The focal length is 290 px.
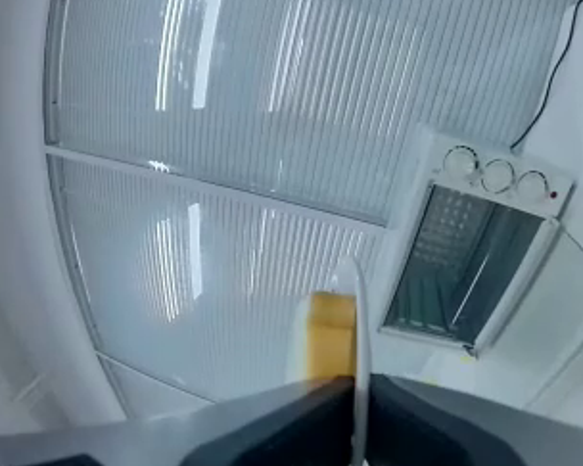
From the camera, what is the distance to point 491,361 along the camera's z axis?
20.60 inches

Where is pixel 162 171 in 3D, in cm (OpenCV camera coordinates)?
(-43.5, -20.1, 95.3)

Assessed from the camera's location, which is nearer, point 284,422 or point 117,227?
point 284,422

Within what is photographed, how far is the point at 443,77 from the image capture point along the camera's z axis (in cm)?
60.1

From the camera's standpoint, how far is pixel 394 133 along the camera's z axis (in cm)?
69.1

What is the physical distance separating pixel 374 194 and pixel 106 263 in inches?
47.14

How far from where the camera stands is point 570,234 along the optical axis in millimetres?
370

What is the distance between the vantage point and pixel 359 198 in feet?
2.559

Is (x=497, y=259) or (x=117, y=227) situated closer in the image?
(x=497, y=259)

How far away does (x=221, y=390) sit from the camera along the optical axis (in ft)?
4.474

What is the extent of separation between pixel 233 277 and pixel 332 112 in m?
0.643

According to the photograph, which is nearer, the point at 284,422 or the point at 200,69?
the point at 284,422

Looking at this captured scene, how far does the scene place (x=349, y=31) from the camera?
2.064 feet

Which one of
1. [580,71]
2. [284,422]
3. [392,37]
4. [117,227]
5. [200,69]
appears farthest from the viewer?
[117,227]

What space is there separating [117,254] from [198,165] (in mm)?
615

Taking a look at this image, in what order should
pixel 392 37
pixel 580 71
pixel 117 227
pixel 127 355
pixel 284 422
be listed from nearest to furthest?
1. pixel 284 422
2. pixel 580 71
3. pixel 392 37
4. pixel 117 227
5. pixel 127 355

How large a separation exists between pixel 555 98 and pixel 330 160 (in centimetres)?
60.5

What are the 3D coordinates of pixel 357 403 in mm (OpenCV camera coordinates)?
(21, 61, 92)

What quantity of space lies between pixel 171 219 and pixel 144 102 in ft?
1.308

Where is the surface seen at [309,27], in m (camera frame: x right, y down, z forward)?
(0.027, -0.525, 0.654)

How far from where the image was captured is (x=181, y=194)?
3.162ft

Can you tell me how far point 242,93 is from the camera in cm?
77.3

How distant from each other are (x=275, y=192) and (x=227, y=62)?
1.298 ft
